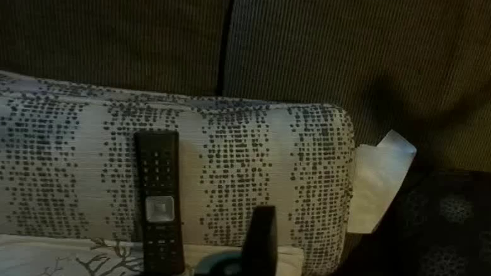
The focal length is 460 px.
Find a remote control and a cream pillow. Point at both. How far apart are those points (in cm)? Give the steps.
Remote control: pixel (161, 166), depth ~ 55.6 cm
Cream pillow: pixel (55, 260), depth ~ 58.9 cm
Difference in the image plane ~ 18.9 cm
Depth difference = 58.9 - 55.6 = 3.3 cm
Total distance = sqrt(difference in the image plane**2 + depth difference**2) = sqrt(18.9**2 + 3.3**2) = 19.2 cm
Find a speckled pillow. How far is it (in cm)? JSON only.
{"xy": [249, 154], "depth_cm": 60.1}
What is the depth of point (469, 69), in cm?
75.3
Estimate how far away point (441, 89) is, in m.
0.759
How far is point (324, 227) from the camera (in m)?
0.649
